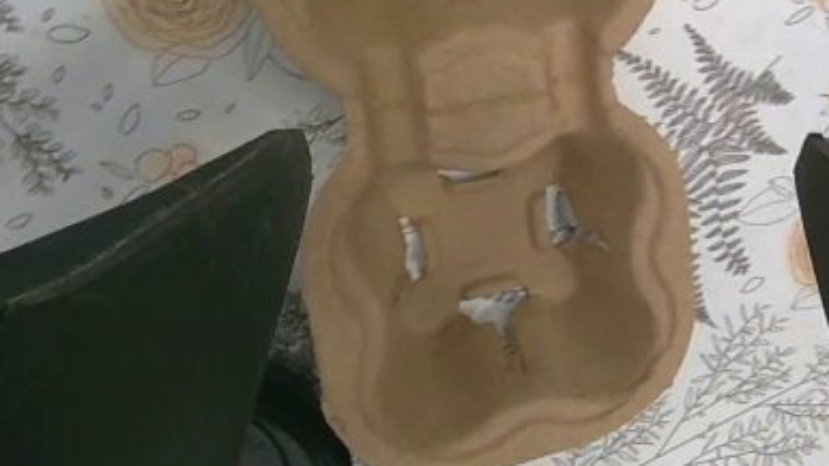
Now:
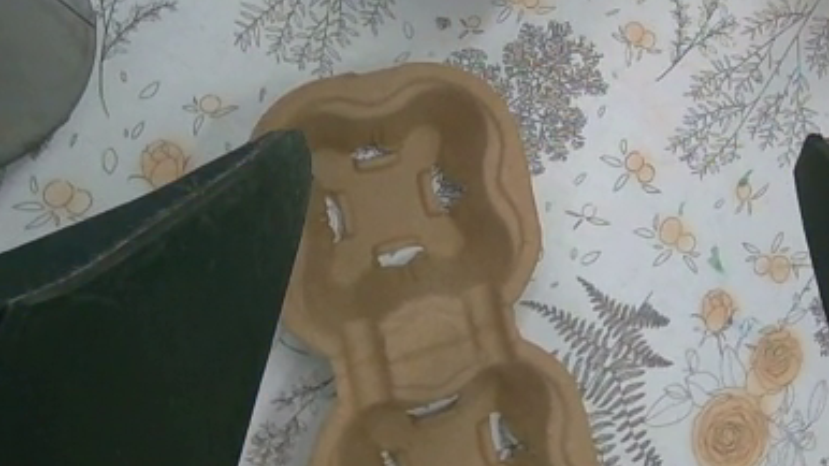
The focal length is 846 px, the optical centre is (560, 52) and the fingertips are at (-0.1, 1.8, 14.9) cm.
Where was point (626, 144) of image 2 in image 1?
out of view
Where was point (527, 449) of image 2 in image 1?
[593, 239]
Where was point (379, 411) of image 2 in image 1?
[404, 171]
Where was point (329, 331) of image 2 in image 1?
[342, 59]
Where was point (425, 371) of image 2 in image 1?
[478, 131]
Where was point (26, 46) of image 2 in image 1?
out of view
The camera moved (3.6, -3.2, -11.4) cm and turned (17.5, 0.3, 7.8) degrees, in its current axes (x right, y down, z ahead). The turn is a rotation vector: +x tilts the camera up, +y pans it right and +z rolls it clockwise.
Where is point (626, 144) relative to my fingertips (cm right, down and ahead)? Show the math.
Match in image 1: out of view, so can't triangulate
Depth by eye ≈ 39.4 cm
Right of the camera = (x - centre x) · depth / focal length = (626 - 560) · 39.4 / 846 = 3.1 cm
Down from the camera = (y - centre y) · depth / focal length = (144 - 52) · 39.4 / 846 = 4.3 cm
Offset = (right, down, depth) - fingertips = (3.1, 4.3, 39.4) - (-0.1, 1.8, 14.9) = (3.2, 2.5, 24.5) cm
Would the fingertips close on that exact spot? no
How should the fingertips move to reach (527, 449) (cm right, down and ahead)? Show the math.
Match in image 1: (593, 239)
Lens distortion: small
With the camera's turn undone = (593, 239) rotated by (-17.5, -0.3, -7.8) degrees = (640, 532)
Disparity in x = 640 - 527 = 113 px
Pixels from centre = 640 - 560 = 80 px
Depth = (focal length · move right - pixels from centre · move ahead) / disparity = (846 · 3.6 - 80 · (-11.4)) / 113 = (3045.6 - (-912)) / 113 = 3957.6 / 113 = 35.0 cm
Right of the camera ≈ -1.4 cm
Down from the camera ≈ 16.6 cm
Offset = (right, down, depth) - fingertips = (-1.4, 16.6, 35.0) - (-0.1, 1.8, 14.9) = (-1.3, 14.8, 20.1) cm
Would the fingertips close on that exact spot? no
